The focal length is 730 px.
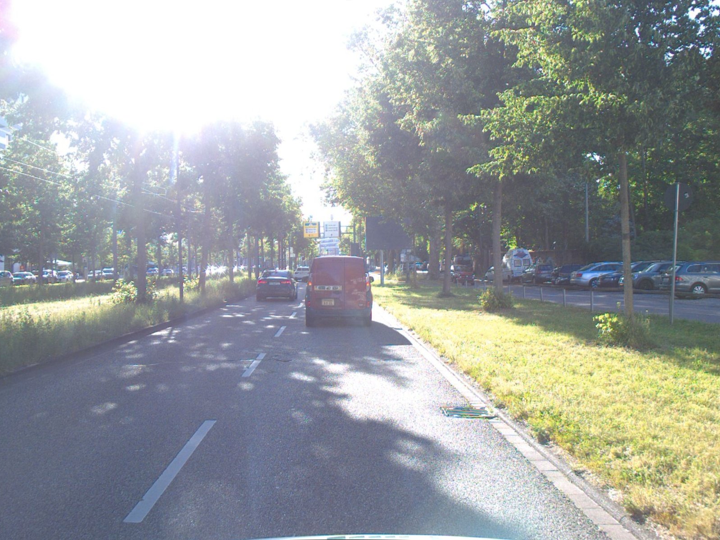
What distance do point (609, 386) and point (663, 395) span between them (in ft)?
2.43

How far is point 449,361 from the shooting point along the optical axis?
11693 millimetres

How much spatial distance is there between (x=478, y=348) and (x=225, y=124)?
44.2ft

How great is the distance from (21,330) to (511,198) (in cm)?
1703

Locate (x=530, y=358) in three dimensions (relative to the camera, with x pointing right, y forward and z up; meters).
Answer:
(2.63, 11.27, -1.30)

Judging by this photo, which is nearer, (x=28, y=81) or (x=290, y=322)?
(x=28, y=81)

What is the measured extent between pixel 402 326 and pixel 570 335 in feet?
19.2

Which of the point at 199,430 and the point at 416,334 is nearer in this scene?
the point at 199,430

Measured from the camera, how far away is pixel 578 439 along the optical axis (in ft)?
20.7

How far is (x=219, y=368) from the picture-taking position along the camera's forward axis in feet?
36.5

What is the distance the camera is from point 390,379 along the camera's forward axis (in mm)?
10125

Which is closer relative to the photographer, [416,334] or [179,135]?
[416,334]

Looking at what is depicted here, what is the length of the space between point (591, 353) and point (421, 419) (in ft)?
16.1

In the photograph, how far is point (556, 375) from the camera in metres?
9.32

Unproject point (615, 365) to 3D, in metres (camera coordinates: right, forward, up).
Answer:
(3.57, 10.24, -1.27)

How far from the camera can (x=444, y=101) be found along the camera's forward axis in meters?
20.3

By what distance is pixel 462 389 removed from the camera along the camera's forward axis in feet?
31.0

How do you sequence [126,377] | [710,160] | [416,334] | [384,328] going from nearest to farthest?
[126,377], [416,334], [384,328], [710,160]

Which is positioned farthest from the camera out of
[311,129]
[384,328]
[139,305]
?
[311,129]

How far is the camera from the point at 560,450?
6173 millimetres

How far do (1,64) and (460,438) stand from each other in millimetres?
8034

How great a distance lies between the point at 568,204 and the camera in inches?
2522

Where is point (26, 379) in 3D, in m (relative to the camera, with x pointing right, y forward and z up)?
(-4.64, 10.03, -1.45)
